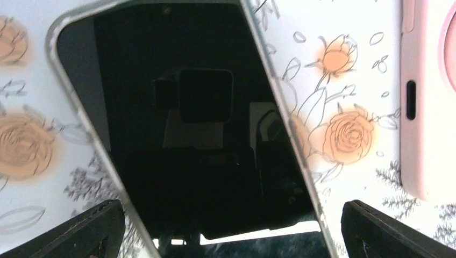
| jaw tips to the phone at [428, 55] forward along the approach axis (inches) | 1.5 |
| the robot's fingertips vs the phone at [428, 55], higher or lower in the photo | lower |
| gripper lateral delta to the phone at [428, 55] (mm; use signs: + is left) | -88 |
